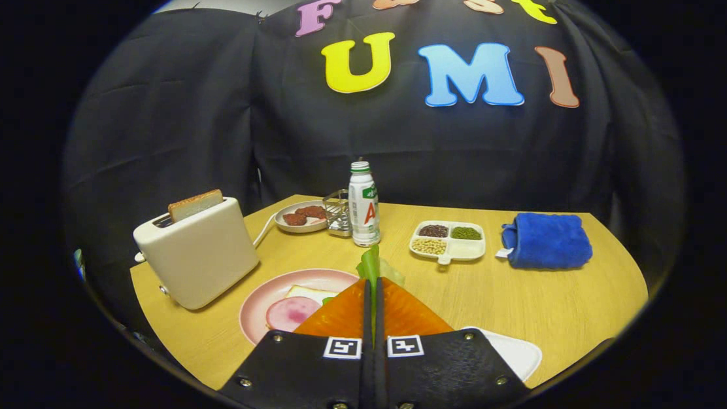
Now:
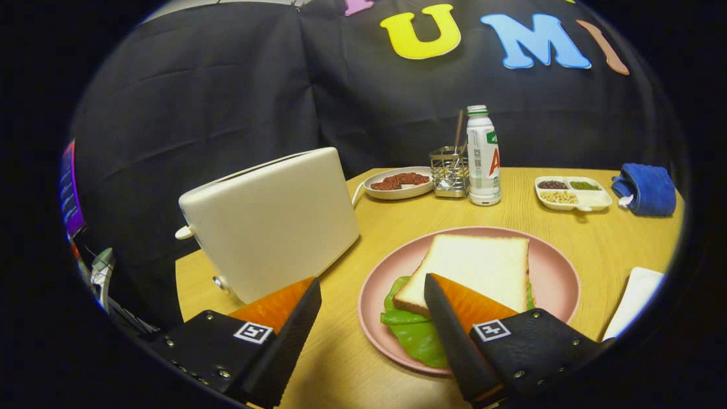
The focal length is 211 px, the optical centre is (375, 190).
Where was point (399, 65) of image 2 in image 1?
[327, 96]
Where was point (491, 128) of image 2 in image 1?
[368, 184]
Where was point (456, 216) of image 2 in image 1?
[335, 255]
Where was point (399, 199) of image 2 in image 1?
[300, 233]
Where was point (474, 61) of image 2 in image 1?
[398, 96]
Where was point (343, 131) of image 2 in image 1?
[272, 155]
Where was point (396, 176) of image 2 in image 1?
[306, 208]
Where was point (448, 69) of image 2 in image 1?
[371, 104]
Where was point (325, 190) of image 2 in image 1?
[229, 237]
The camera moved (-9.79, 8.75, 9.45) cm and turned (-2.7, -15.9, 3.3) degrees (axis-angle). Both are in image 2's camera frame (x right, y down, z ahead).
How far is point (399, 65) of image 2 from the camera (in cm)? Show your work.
Same point in image 1: (327, 96)
Lens distortion: too large to triangulate
Estimated depth ≈ 64.3 cm
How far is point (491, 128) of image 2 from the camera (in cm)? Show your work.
Same point in image 1: (368, 184)
Lens distortion: too large to triangulate
Estimated depth ≈ 31.2 cm
